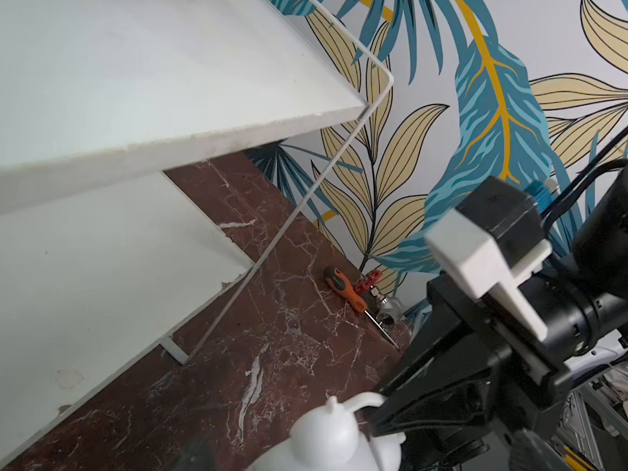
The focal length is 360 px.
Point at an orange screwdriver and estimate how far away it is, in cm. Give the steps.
Location: (339, 283)
Edge pixels: (326, 267), (395, 347)
Apparent size = √((395 - 326)² + (347 - 267)²) = 106 px
Real size ≈ 19.1 cm
Depth = focal length · real size / apparent size = 360 · 19.1 / 106 = 64.9 cm
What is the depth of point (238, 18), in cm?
19.2
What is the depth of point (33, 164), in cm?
6.6
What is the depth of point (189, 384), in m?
0.399
